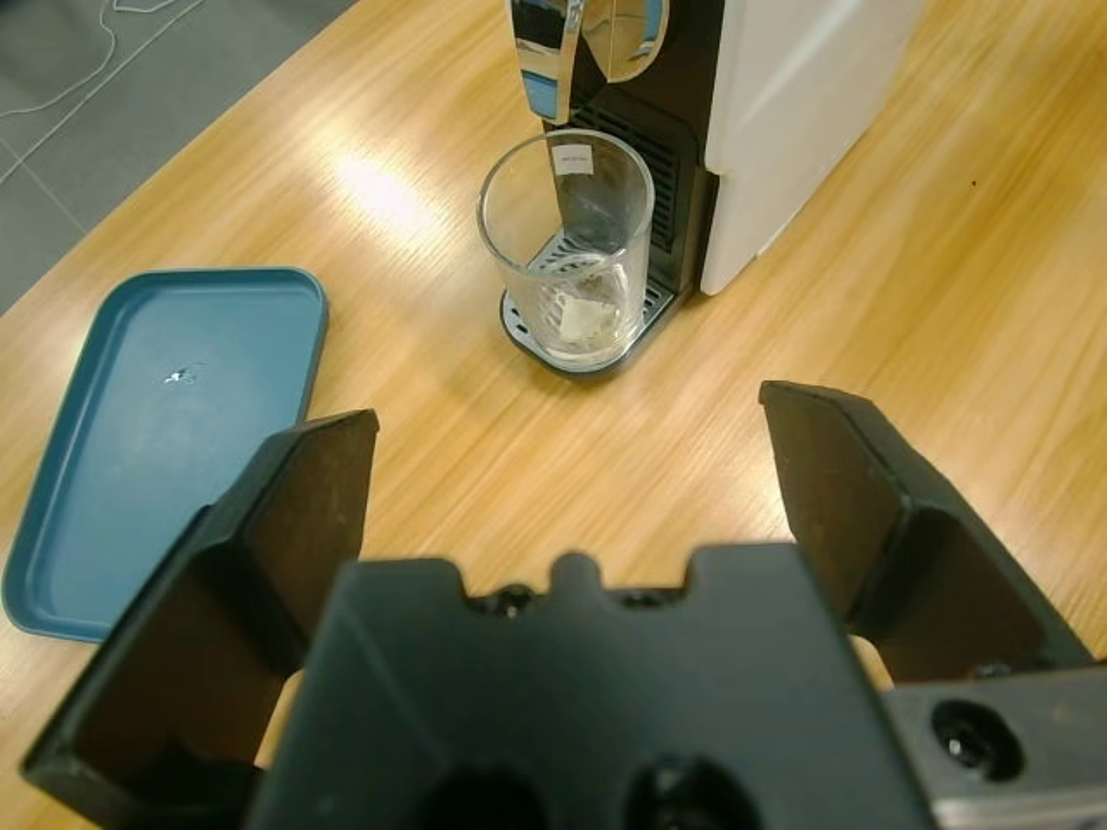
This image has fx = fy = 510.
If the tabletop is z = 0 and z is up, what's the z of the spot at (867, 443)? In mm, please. 188
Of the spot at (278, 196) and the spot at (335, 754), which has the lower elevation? spot at (278, 196)
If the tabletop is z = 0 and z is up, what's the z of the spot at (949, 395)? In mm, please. 0
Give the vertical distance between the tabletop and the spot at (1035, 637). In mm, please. 204
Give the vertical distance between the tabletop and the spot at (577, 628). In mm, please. 219
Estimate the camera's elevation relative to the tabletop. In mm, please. 272
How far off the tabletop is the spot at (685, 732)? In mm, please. 224
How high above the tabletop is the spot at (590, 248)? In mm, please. 31
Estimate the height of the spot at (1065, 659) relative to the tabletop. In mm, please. 207
